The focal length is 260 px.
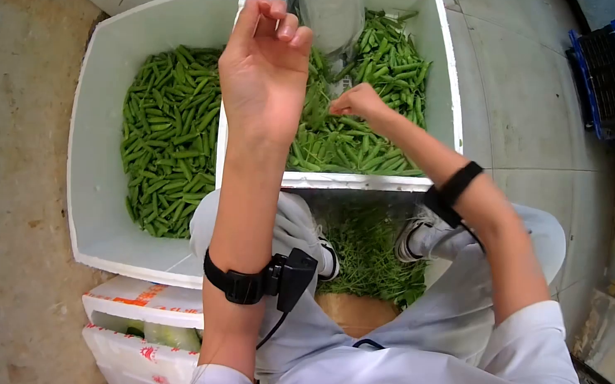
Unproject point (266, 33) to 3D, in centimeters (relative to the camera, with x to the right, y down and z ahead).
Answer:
(-3.4, -13.1, 17.8)

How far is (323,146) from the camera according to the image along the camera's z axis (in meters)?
0.564

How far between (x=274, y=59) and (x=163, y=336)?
0.599 meters

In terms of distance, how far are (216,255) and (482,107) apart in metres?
0.871

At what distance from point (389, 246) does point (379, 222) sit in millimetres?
79

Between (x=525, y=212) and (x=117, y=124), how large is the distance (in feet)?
3.016

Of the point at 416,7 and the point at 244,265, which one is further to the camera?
the point at 416,7

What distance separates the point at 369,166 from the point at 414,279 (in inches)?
14.72

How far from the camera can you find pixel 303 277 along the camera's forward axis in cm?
24.2

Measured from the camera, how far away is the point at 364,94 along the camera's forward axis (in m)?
0.372

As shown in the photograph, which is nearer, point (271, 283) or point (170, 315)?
point (271, 283)

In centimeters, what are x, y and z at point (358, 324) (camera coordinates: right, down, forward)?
(11.6, 30.3, 52.1)

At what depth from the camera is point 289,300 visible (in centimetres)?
25.5

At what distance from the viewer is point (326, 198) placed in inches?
27.29

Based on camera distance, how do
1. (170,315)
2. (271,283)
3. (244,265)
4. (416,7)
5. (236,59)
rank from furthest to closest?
(416,7)
(170,315)
(271,283)
(244,265)
(236,59)

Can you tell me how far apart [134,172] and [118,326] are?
0.450 m

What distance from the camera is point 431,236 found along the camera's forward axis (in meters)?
0.529

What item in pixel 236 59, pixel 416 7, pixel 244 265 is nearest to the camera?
pixel 236 59

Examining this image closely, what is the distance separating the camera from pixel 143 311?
395 millimetres

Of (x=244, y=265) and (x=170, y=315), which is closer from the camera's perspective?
(x=244, y=265)

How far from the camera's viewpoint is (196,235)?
0.276 m

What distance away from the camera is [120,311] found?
1.267ft

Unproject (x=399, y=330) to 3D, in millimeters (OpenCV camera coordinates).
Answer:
(165, 250, 388)
